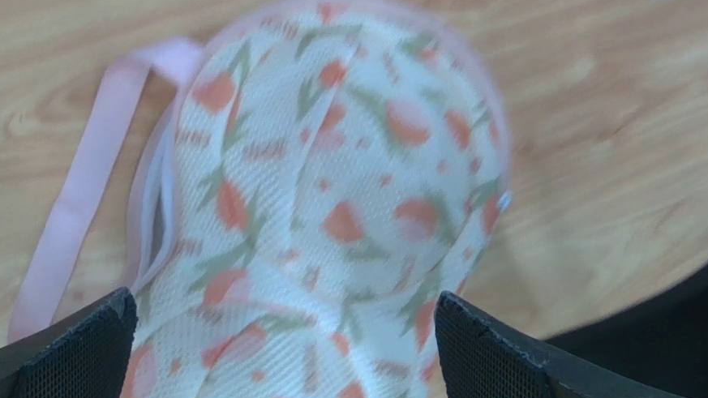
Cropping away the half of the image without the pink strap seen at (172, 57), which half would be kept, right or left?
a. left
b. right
a. left
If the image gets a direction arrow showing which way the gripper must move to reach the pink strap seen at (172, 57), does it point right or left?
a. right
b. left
b. left
